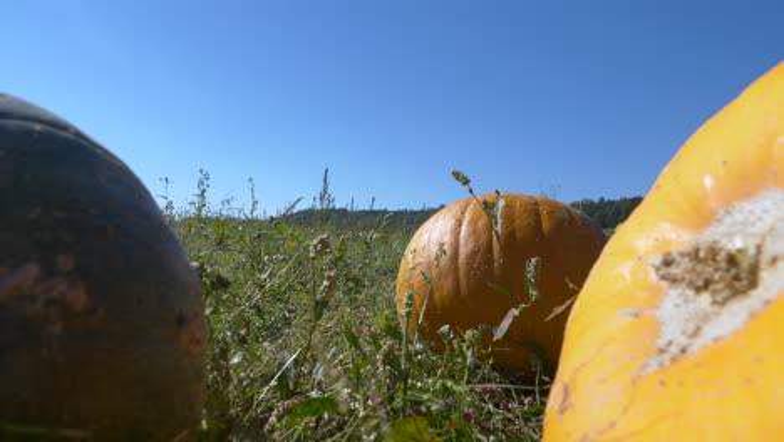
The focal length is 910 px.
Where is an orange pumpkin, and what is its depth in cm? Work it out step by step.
Location: (495, 272)
Edge pixels: (397, 290), (598, 253)
Span in the image = √((598 − 397)² + (290 − 253)²) = 204 px
True span ≈ 30.0 cm
Depth = focal length × true span ÷ span in the image = 910 × 30.0 ÷ 204 = 133.8 cm
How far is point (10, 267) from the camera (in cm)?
75.3
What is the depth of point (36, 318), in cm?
75.2
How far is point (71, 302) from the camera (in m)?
0.766
